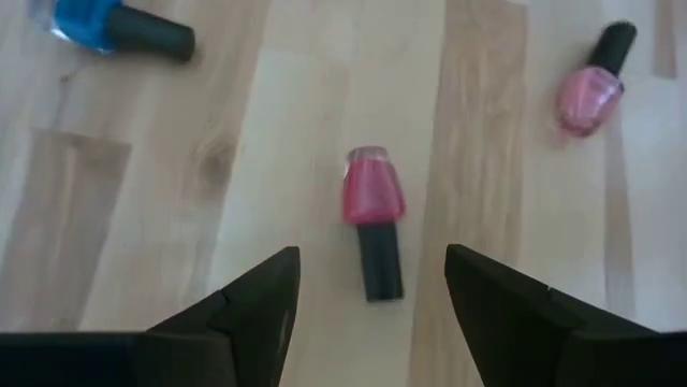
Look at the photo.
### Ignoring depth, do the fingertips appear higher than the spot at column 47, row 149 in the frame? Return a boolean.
False.

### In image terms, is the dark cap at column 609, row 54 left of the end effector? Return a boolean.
False

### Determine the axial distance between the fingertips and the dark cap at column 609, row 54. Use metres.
Roughly 0.098 meters.

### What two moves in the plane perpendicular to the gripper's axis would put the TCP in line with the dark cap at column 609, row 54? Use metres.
Right 0.127 meters and up 0.064 meters.

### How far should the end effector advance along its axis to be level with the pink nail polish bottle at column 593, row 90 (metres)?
Roughly 0.086 meters.

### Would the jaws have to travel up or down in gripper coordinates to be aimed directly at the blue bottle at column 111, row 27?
Up.

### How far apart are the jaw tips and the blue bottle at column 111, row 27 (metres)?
Roughly 0.150 meters.

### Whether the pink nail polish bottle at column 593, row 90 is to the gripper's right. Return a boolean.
True

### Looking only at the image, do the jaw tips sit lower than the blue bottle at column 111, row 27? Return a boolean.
True.

